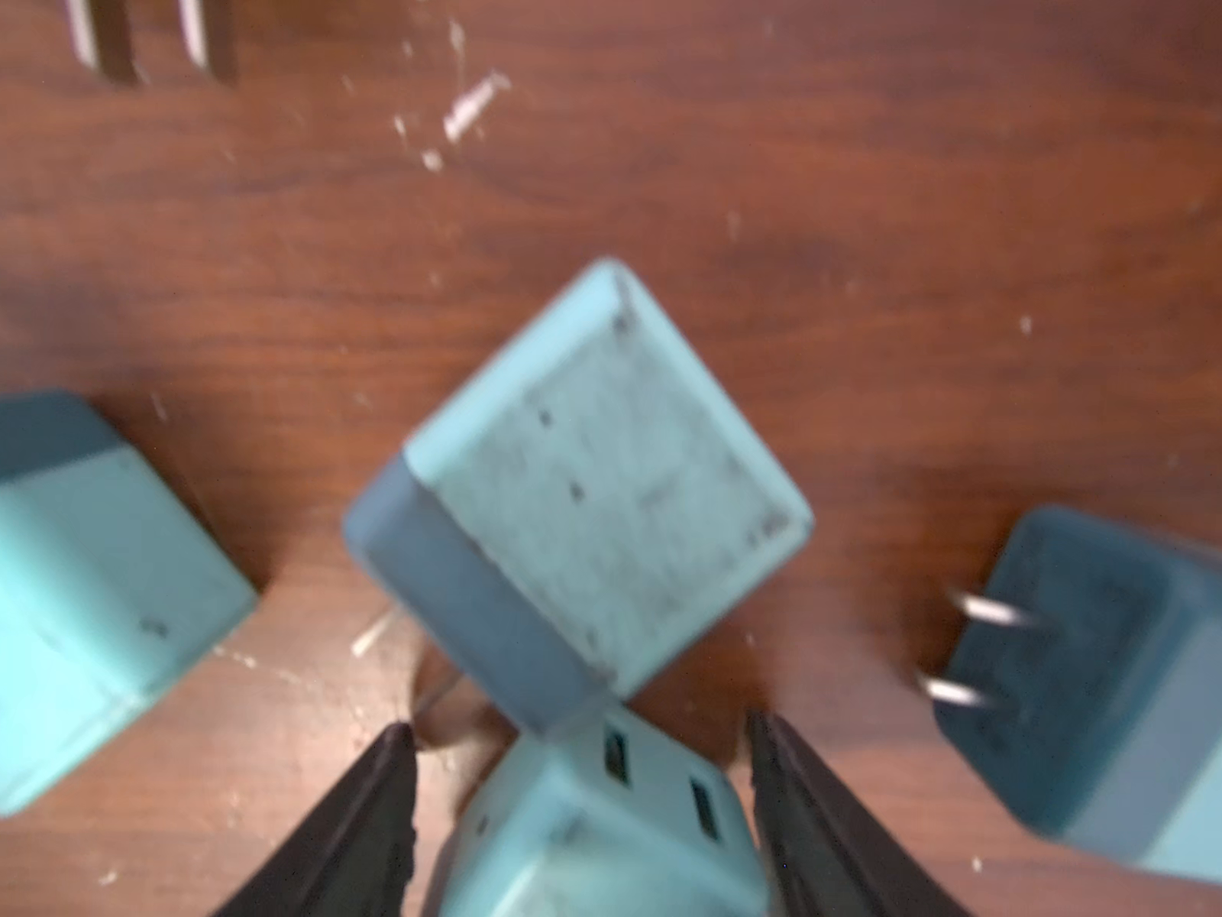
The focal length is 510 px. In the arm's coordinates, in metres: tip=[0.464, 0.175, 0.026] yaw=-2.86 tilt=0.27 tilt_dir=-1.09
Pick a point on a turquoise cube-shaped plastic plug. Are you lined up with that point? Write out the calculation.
Turquoise cube-shaped plastic plug: pixel (602, 826)
Spot straight below the gripper: (582, 758)
Gap right in the image ≈ 0.002 m
Gap up in the image ≈ 0.012 m, ignoring height (the point only appears below the landing spot because of the viewpoint)
Image right, in the arm's axes = (cos(yaw), sin(yaw)) = (cos(-2.86), sin(-2.86)) = (-0.961, -0.278)
Image up, in the arm's axes = (-sin(yaw), cos(yaw)) = (0.278, -0.961)
Move = gap right · image right + gap up · image up = 0.002 · (-0.961, -0.278) + 0.012 · (0.278, -0.961) = (0.001, -0.012) m
Target = tip + move = (0.464, 0.175) + (0.001, -0.012) = (0.465, 0.163) m
Length of the move = √(0.001² + (-0.012)²) = 0.012 m
Lined up (within 0.02 m)? 0.012 < 0.02, so yes
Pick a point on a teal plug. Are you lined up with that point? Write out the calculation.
Teal plug: pixel (1102, 692)
Spot straight below the gripper: (582, 758)
Gap right in the image ≈ 0.069 m
Gap up in the image ≈ 0.027 m
Image right, in the arm's axes = (cos(yaw), sin(yaw)) = (cos(-2.86), sin(-2.86)) = (-0.961, -0.278)
Image up, in the arm's axes = (-sin(yaw), cos(yaw)) = (0.278, -0.961)
Move = gap right · image right + gap up · image up = 0.069 · (-0.961, -0.278) + 0.027 · (0.278, -0.961) = (-0.059, -0.045) m
Target = tip + move = (0.464, 0.175) + (-0.059, -0.045) = (0.405, 0.130) m
Length of the move = √((-0.059)² + (-0.045)²) = 0.074 m
Lined up (within 0.02 m)? 0.074 ≥ 0.02, so no
